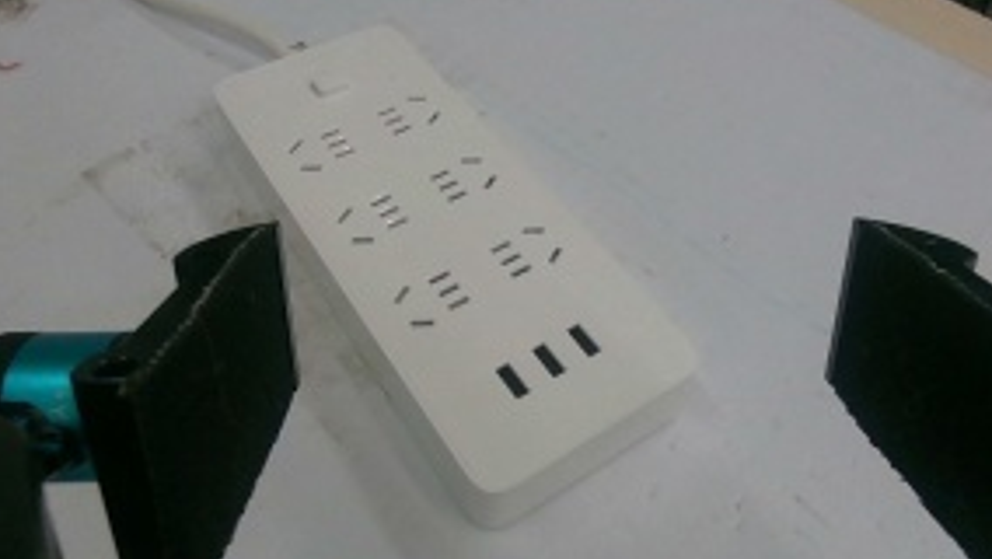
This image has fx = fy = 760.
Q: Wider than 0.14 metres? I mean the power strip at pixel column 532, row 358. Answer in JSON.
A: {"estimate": false}
